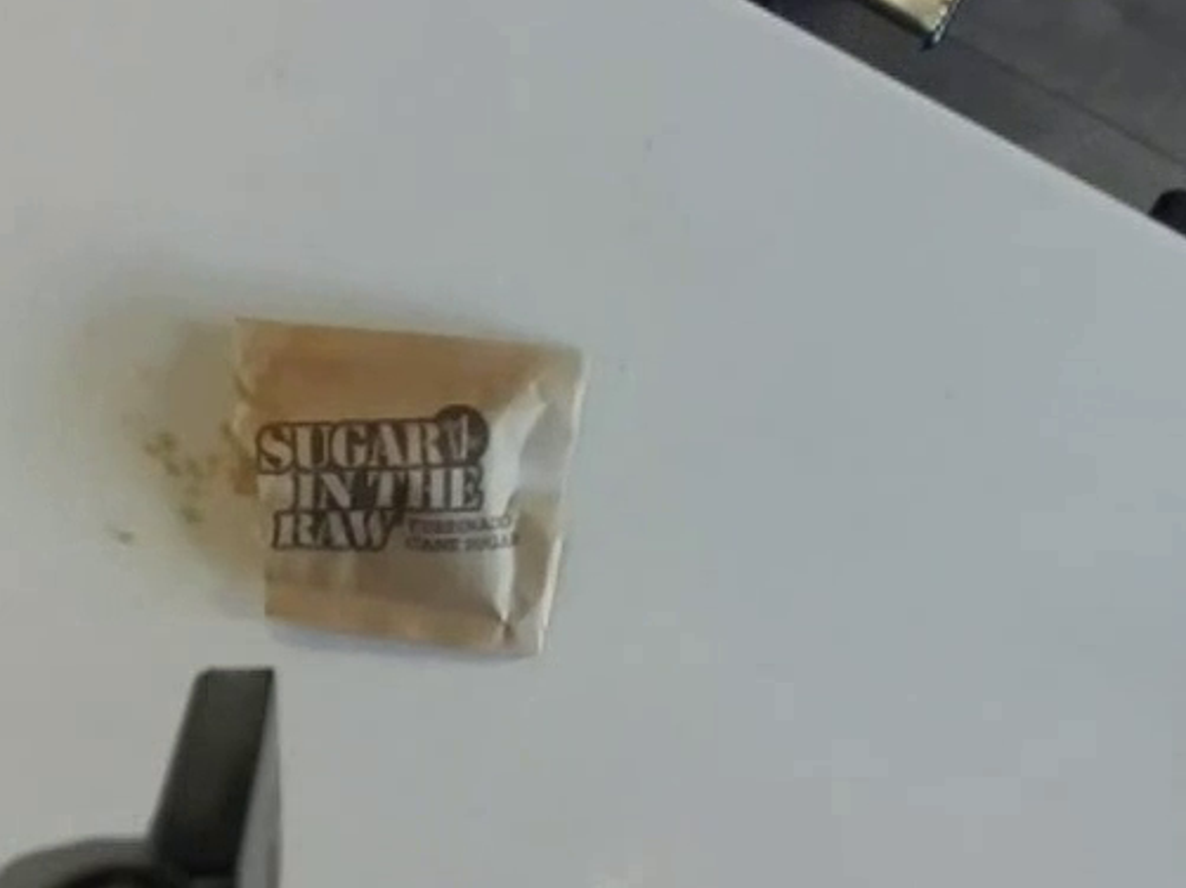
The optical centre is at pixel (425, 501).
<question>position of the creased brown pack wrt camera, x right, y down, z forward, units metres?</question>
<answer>(-0.004, -0.011, 0.265)</answer>
